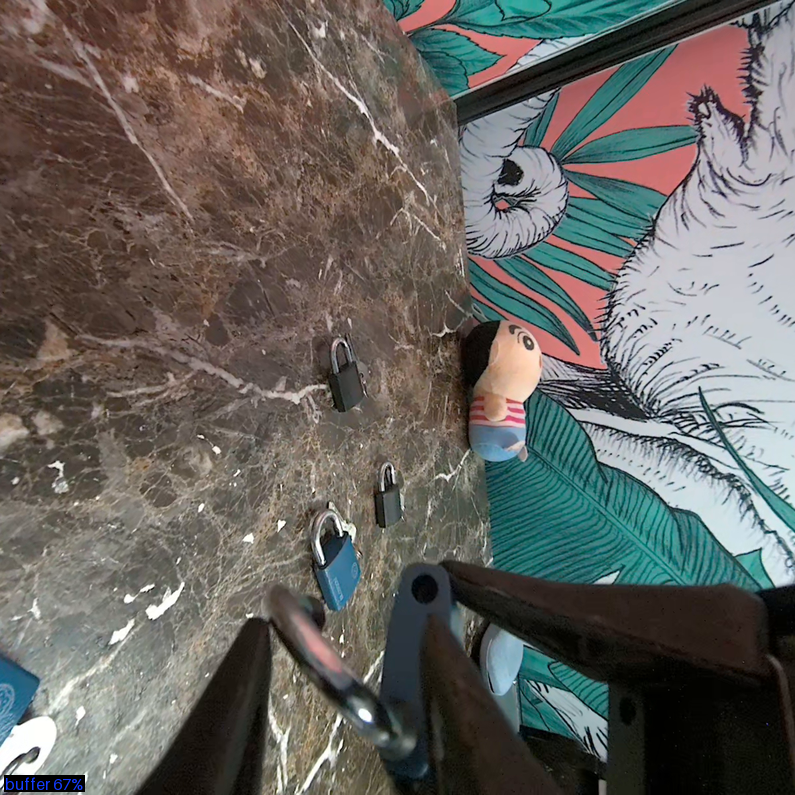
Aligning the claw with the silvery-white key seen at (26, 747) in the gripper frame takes 4.3 inches left and 3.5 inches down.
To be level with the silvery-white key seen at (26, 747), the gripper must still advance 1.0 inches.
